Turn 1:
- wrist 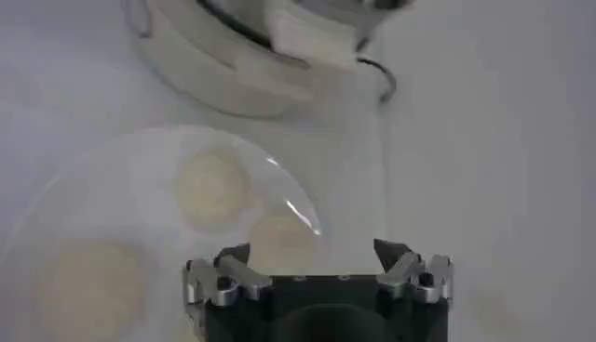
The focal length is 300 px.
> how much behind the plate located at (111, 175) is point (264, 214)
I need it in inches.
by 3.2 inches
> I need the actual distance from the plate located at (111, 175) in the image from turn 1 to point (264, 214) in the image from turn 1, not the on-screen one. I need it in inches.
Around 6.7 inches.
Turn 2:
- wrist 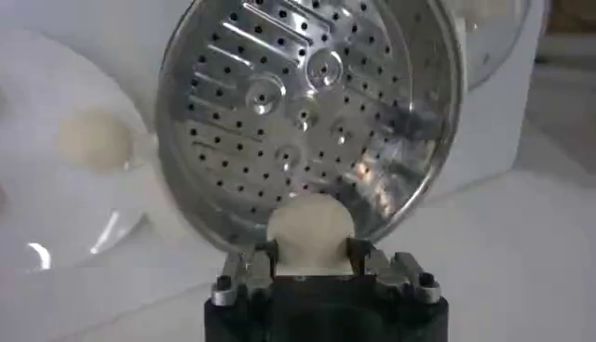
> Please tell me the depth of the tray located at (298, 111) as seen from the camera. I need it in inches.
It's roughly 13.0 inches from the lens.
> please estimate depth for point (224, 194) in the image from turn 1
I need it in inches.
The depth is 14.1 inches.
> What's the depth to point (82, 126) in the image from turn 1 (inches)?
Point (82, 126) in the image from turn 1 sits about 12.2 inches away.
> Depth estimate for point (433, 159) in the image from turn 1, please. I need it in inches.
18.7 inches.
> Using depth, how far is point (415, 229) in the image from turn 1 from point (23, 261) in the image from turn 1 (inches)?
Approximately 18.6 inches.
